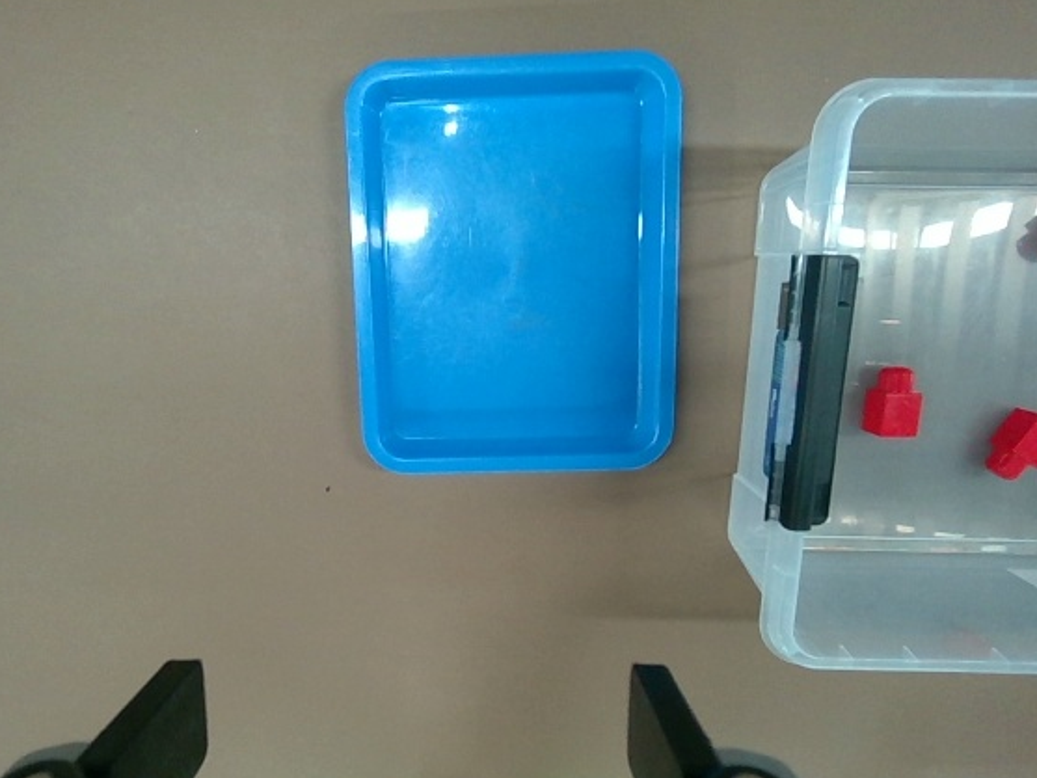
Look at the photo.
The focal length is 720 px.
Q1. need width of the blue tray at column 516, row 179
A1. 26.5 centimetres.

